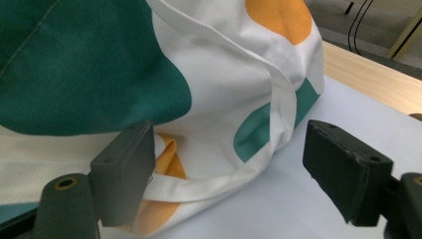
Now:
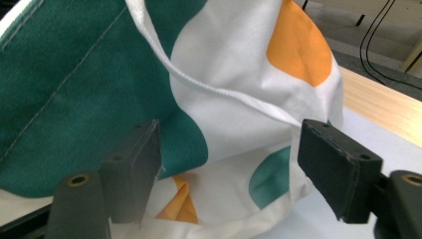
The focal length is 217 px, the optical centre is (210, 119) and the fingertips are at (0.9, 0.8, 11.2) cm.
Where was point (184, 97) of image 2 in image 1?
[167, 43]
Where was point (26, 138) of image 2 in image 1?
[15, 68]
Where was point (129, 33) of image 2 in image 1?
out of view
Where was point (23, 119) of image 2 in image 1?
[11, 45]
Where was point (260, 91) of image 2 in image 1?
[239, 38]
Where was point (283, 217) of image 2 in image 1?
[265, 165]
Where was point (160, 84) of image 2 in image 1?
[144, 25]
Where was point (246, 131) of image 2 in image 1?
[228, 80]
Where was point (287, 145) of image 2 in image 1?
[268, 102]
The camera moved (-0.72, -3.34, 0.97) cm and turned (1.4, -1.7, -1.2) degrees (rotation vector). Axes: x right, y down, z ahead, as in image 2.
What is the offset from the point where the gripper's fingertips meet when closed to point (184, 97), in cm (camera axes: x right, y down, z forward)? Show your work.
Same point in image 1: (167, 43)
Lens distortion: small
Without the rotation = (167, 43) rotated by (-1.4, 1.7, 1.2) degrees = (175, 48)
Shift in y = 48 - 97 = -49 px
Pixels from centre = 48 - 119 = -71 px
Depth = (focal length · move down - pixels from centre · move ahead) / shift = (217 · (-3.34) - (-71) · 0.97) / (-49) = (-724.78 - (-68.87)) / (-49) = -655.91 / (-49) = 13.4 cm
Right of the camera = (x - centre x) · depth / focal length = (184 - 210) · 13.4 / 217 = -1.6 cm
Down from the camera = (y - centre y) · depth / focal length = (97 - 119) · 13.4 / 217 = -1.4 cm
Offset = (right, down, depth) - fingertips = (-1.6, -1.4, 13.4) - (0.9, 0.8, 11.2) = (-2.5, -2.2, 2.2) cm
Would the fingertips close on that exact spot? no
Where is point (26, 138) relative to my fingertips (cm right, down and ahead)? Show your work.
Same point in image 1: (15, 68)
Lens distortion: small
Without the rotation = (15, 68) rotated by (-1.4, 1.7, 1.2) degrees = (28, 71)
Shift in y = 71 - 138 = -67 px
Pixels from centre = 71 - 119 = -48 px
Depth = (focal length · move down - pixels from centre · move ahead) / shift = (217 · (-3.34) - (-48) · 0.97) / (-67) = (-724.78 - (-46.56)) / (-67) = -678.22 / (-67) = 10.1 cm
Right of the camera = (x - centre x) · depth / focal length = (26 - 210) · 10.1 / 217 = -8.6 cm
Down from the camera = (y - centre y) · depth / focal length = (138 - 119) · 10.1 / 217 = 0.9 cm
Offset = (right, down, depth) - fingertips = (-8.6, 0.9, 10.1) - (0.9, 0.8, 11.2) = (-9.5, 0.1, -1.1) cm
Would the fingertips close on that exact spot? no
